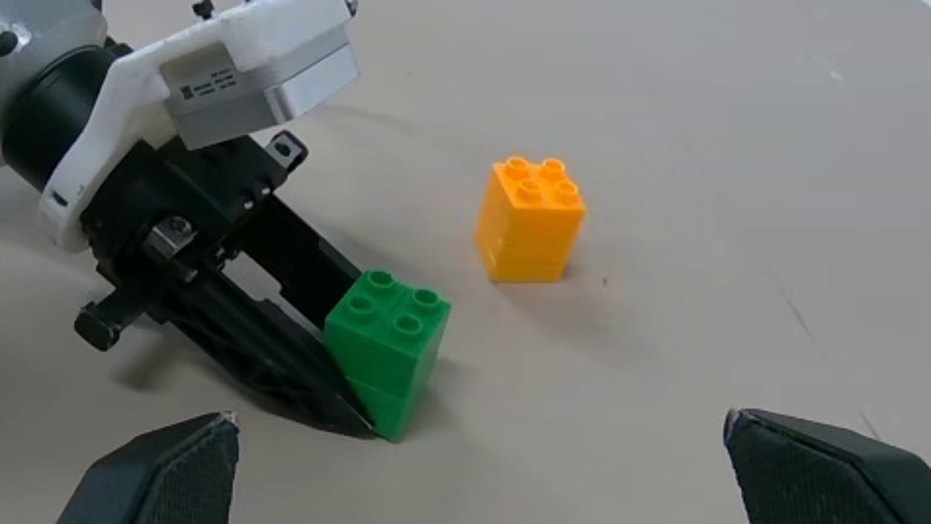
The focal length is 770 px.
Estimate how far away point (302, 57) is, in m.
0.192
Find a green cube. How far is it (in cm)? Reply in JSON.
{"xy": [384, 333], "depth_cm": 23.3}
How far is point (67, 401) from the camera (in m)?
0.237
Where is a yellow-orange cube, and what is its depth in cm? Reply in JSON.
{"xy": [531, 210], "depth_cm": 29.4}
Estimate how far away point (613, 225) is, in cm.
35.9
